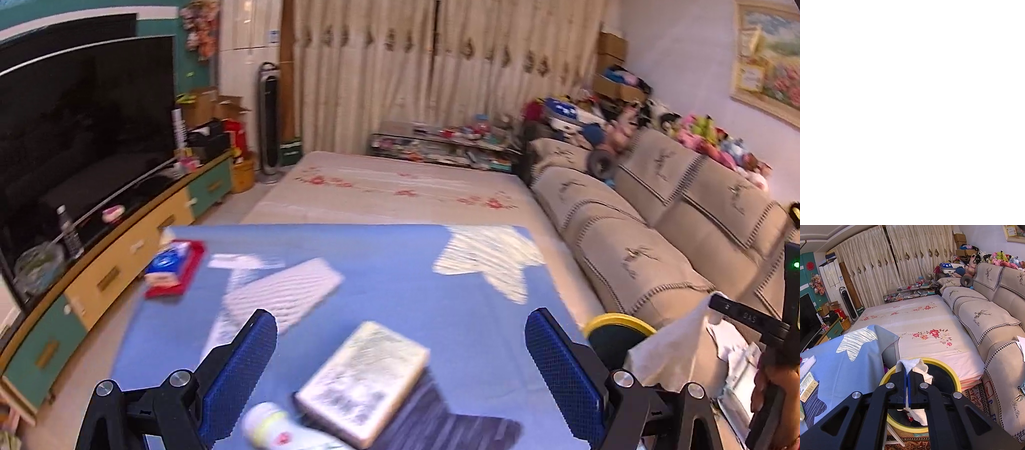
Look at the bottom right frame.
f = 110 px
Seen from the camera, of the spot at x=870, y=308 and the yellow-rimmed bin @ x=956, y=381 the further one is the spot at x=870, y=308.
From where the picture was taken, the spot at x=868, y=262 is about 1.99 meters away.
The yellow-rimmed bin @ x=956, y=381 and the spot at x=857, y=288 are 3.01 meters apart.
